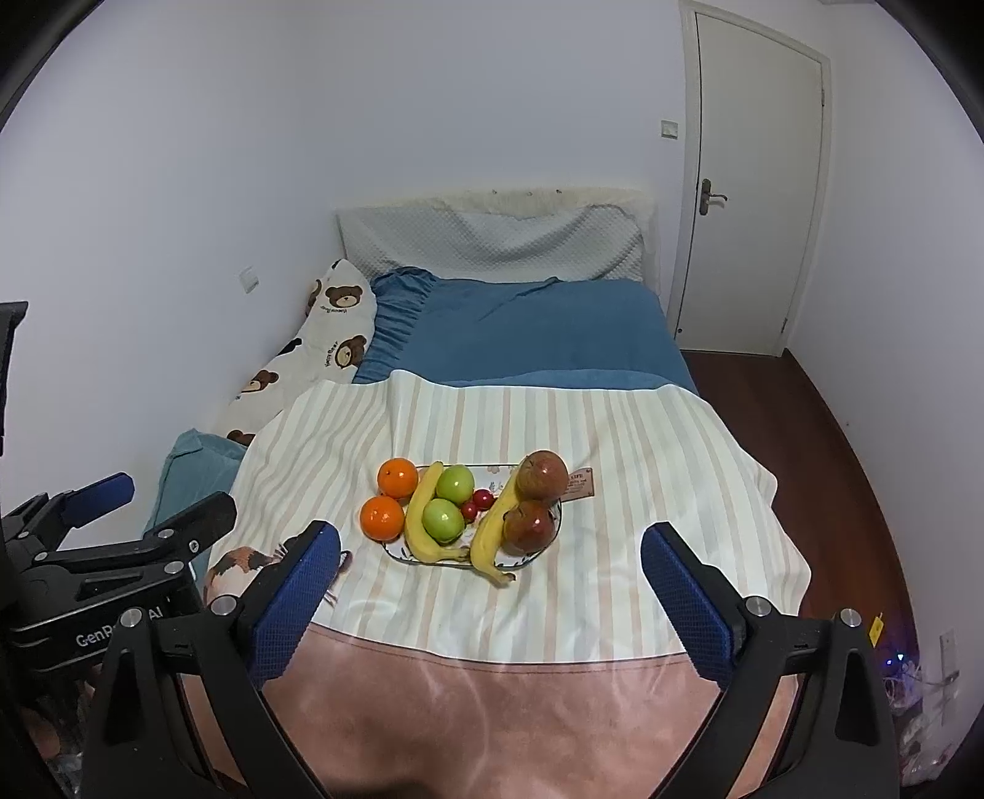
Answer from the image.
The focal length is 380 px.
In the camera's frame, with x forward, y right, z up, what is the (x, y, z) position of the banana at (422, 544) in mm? (495, -92, -172)
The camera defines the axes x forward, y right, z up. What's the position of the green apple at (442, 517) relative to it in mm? (505, -65, -134)
